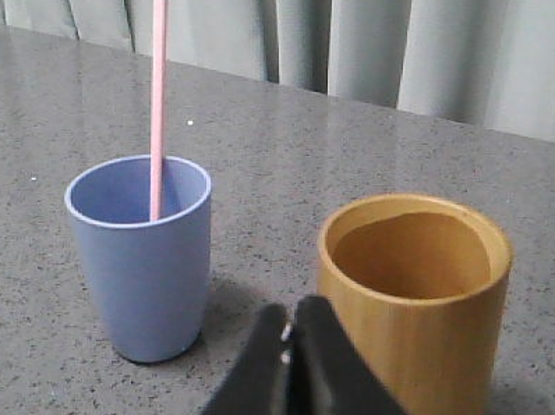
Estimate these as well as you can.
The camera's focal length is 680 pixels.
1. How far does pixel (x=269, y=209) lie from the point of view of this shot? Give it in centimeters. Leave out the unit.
55.7
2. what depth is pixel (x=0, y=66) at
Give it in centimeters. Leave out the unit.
83.9
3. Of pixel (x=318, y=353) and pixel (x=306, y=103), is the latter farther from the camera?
Yes
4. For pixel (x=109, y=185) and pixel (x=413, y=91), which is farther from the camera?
pixel (x=413, y=91)
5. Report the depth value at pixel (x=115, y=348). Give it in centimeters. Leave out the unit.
42.0
